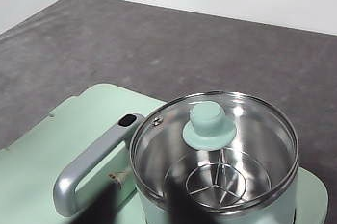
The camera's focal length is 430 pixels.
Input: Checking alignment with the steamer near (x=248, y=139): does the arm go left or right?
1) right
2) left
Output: 1
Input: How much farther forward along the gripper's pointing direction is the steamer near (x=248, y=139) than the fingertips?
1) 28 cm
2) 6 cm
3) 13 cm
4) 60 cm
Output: 1
